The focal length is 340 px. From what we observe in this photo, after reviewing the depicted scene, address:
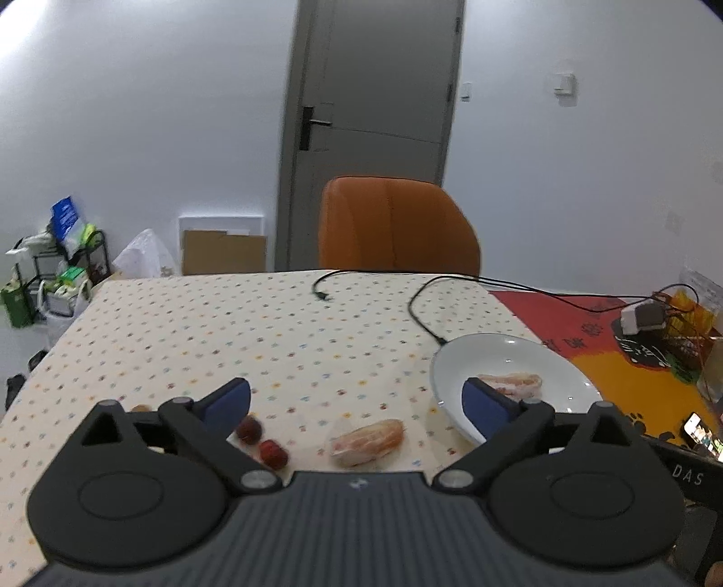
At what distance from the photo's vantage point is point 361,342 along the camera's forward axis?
417mm

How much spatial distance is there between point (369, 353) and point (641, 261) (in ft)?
2.73

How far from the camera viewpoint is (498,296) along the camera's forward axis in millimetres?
608

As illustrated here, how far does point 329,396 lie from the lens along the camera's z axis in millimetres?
329

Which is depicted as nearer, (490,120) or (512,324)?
(512,324)

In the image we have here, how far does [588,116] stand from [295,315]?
1.08m

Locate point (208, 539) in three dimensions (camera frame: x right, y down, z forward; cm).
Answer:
(-2.5, 3.9, 4.1)

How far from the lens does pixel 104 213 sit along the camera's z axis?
54.98 inches

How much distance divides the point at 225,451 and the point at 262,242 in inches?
66.44

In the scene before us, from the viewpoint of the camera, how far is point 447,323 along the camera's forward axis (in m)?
0.48

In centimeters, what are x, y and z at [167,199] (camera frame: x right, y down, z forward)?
(-98.7, -52.9, 148.4)

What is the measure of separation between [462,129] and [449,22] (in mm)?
682

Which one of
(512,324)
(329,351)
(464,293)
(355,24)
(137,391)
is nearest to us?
(137,391)

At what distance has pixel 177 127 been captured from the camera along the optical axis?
132.7 centimetres

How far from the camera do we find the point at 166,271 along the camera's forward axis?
1.46 m

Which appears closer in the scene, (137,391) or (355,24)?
(137,391)

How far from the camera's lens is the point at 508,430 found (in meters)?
0.08

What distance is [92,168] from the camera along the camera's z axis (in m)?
1.27

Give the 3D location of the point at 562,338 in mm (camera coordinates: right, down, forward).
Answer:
(344, 61, 491)

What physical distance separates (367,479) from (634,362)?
2.048 ft

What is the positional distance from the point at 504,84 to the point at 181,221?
5.542ft

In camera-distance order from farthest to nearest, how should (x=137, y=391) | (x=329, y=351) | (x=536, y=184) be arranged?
(x=536, y=184), (x=329, y=351), (x=137, y=391)

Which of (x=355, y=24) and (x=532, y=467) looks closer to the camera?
(x=532, y=467)
